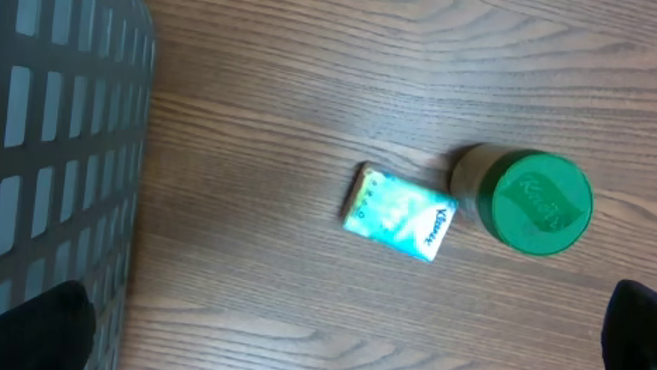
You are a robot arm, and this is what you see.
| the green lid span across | 2.7 inches |
